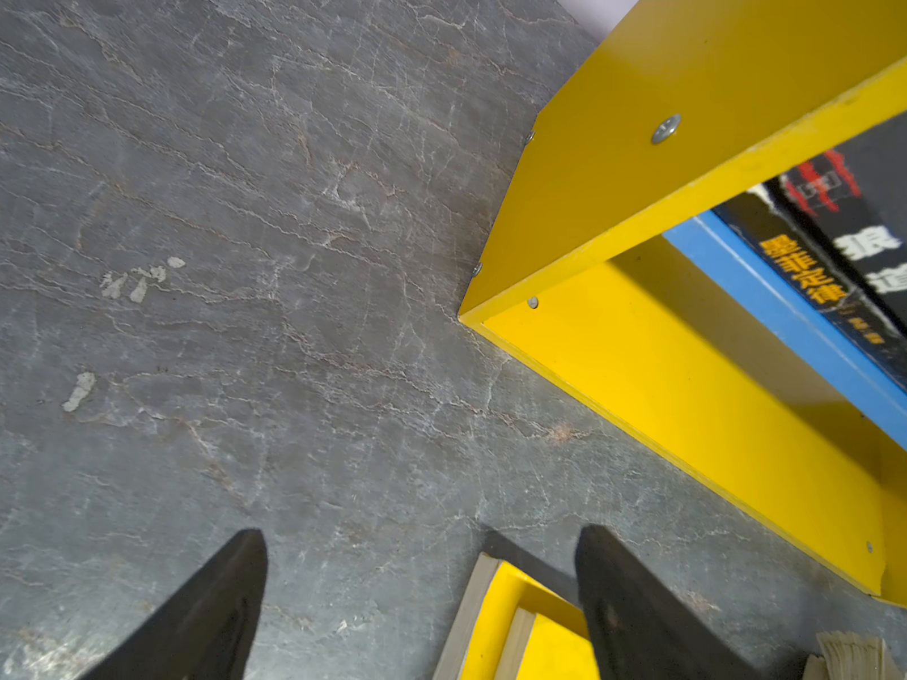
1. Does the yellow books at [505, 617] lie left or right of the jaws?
Right.
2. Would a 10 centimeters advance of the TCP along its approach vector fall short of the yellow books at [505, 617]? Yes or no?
No.
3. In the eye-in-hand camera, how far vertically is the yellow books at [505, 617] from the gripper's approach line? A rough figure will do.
13 centimeters down.
